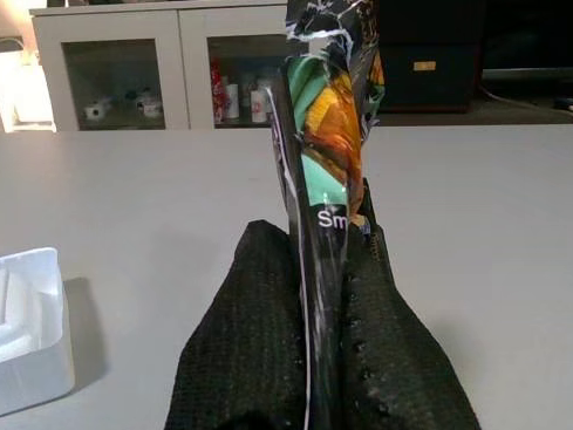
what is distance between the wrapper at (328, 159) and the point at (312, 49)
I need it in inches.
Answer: 1.6
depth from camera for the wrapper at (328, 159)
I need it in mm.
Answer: 88
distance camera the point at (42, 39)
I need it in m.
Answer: 0.980
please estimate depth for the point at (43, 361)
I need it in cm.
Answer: 20.9
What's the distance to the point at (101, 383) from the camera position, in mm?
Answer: 211
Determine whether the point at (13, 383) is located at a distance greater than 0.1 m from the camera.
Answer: Yes.
